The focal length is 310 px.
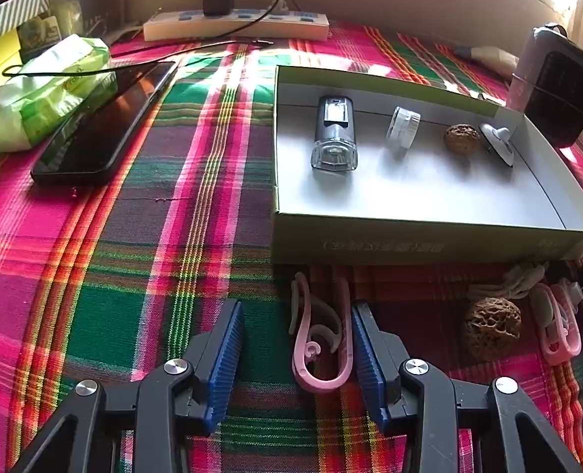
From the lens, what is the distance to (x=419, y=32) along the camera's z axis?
453 millimetres

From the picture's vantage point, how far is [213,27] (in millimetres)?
324

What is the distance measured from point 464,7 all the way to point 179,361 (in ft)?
2.20

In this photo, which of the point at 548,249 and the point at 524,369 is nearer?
the point at 524,369

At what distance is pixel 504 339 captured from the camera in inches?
4.13

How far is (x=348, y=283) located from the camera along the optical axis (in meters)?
0.14

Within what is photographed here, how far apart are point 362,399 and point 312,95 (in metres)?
0.20

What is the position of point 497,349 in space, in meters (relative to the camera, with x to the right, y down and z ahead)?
(0.090, 0.050, 0.107)

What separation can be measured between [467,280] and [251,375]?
119mm

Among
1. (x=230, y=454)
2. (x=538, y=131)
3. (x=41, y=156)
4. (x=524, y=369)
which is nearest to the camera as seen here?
(x=230, y=454)

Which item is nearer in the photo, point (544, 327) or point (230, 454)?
point (230, 454)

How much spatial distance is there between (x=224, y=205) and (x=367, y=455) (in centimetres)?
13.8

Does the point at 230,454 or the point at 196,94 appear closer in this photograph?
the point at 230,454

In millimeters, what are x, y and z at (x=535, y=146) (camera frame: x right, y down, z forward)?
(224, -82, 209)

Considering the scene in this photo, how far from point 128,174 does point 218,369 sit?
0.14 metres

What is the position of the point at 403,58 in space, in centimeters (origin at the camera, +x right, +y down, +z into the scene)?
(15.4, -24.4, 35.2)

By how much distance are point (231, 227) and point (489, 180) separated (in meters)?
0.19

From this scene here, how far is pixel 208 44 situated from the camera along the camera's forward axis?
0.32 metres

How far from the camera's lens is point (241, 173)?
17.7 centimetres

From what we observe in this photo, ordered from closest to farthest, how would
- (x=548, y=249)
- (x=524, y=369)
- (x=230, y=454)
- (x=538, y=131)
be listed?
(x=230, y=454), (x=524, y=369), (x=548, y=249), (x=538, y=131)

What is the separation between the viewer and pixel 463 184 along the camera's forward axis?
0.19 m

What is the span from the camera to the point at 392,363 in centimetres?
8.1

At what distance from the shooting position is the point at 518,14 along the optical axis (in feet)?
1.23
